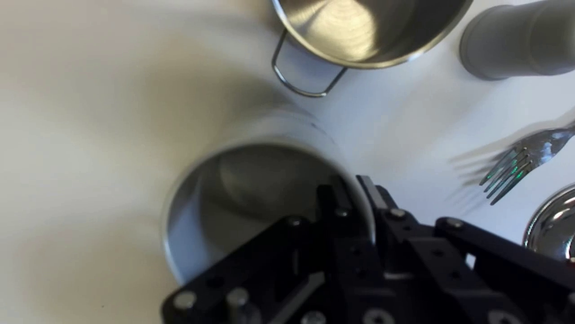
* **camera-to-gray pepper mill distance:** 16 cm
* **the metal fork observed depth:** 23 cm
